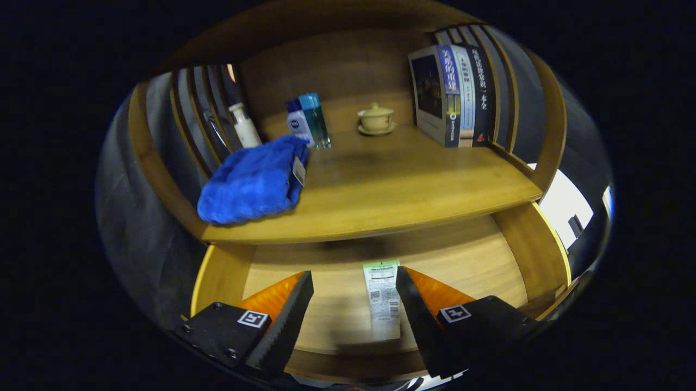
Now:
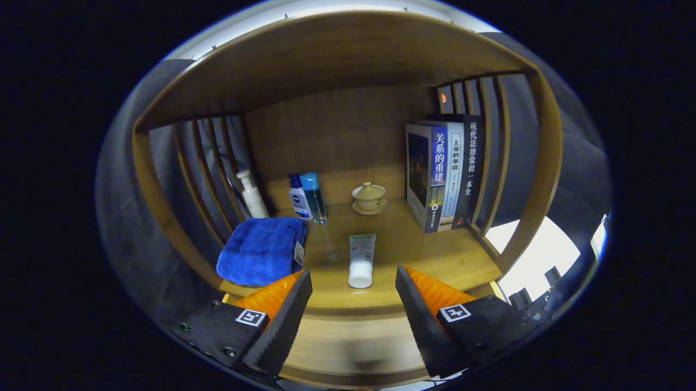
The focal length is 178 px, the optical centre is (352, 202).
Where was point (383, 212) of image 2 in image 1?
[394, 133]
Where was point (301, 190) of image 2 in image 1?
[300, 113]
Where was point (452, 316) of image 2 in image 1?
on the gripper
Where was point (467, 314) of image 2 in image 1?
on the gripper
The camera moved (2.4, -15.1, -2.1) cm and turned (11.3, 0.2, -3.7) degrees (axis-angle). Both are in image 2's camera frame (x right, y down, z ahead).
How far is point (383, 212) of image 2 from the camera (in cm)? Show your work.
Same point in image 1: (394, 133)
Lens distortion: too large to triangulate
Estimated depth ≈ 47.2 cm
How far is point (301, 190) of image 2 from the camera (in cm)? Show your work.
Same point in image 1: (300, 113)
Lens distortion: too large to triangulate
Estimated depth ≈ 43.4 cm
